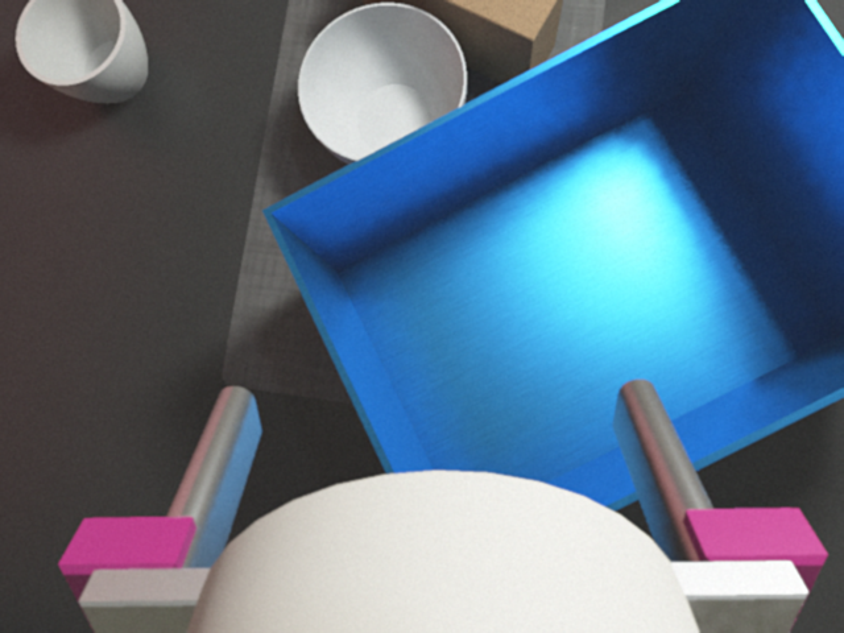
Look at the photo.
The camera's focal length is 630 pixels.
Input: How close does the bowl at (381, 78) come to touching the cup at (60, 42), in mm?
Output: 128 mm
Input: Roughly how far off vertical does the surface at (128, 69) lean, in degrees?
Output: 10 degrees
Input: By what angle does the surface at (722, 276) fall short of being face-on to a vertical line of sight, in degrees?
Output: 0 degrees
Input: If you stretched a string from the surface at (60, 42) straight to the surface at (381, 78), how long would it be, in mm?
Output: 242 mm
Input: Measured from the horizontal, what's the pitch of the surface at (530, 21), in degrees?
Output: 0 degrees
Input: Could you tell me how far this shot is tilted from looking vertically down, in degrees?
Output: 10 degrees
